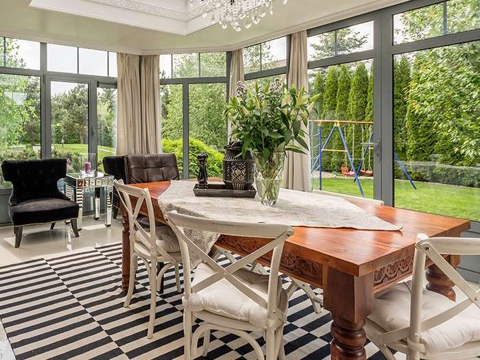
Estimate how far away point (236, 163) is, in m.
2.55
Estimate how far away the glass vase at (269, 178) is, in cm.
220.1
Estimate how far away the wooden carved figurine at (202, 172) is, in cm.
282.2
